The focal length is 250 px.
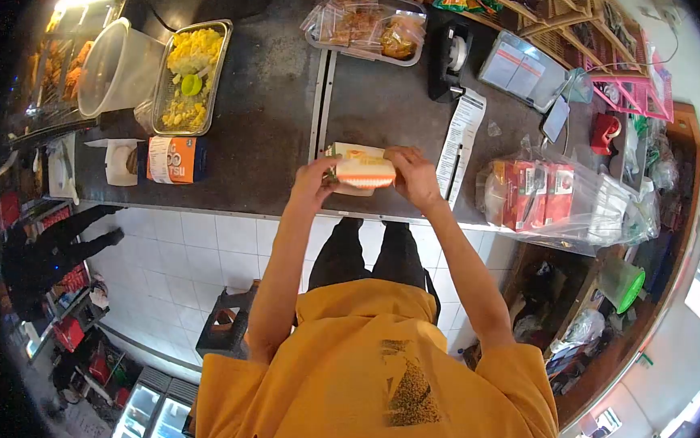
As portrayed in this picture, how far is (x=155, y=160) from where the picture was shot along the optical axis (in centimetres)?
47.1

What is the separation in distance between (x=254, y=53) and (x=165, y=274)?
1.847 metres

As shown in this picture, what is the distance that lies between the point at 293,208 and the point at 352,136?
25.3 cm

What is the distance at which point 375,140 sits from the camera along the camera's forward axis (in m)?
0.568

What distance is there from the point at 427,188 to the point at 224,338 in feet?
3.959

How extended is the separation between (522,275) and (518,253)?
179 mm

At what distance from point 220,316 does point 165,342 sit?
92.6 centimetres

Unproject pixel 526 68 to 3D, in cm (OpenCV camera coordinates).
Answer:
(44.1, -39.7, 42.9)

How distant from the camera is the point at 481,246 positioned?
158.4 cm

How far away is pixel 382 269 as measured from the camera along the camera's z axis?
722mm

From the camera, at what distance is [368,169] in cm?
45.4

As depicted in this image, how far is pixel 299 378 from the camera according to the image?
252mm

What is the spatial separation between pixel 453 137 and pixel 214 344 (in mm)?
1350

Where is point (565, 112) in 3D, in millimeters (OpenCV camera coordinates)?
(685, -356, 516)

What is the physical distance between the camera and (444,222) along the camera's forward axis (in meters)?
0.446

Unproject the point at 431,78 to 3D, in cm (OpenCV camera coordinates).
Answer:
(19.7, -35.3, 52.6)

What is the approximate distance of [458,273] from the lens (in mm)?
420

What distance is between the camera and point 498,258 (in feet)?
5.851
